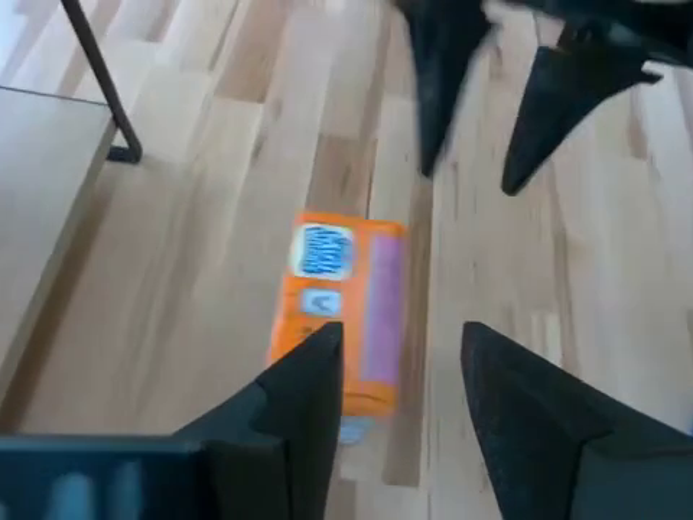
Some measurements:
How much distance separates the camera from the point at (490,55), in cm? 40.6
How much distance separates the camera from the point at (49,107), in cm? 28.2
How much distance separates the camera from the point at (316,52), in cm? 38.8
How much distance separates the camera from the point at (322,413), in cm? 7.6
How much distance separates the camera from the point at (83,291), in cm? 28.3
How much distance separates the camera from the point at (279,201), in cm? 32.3
